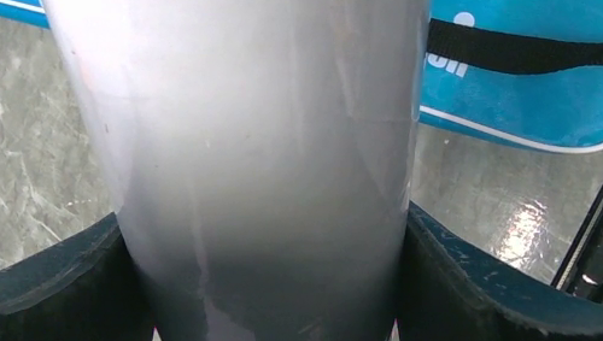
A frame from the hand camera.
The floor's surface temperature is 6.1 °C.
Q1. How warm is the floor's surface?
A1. The floor's surface temperature is 6.1 °C.

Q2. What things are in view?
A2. There is a large silvery cylindrical object, a blue item with a black strap and white lettering, a dark object at the right edge, dark gripper fingers and a grey floor.

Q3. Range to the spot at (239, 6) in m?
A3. Roughly 0.060 metres.

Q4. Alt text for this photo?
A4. A smooth, shiny silvery-grey cylindrical object fills the view in front of a blue item with a black strap.

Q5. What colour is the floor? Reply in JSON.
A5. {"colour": "grey"}

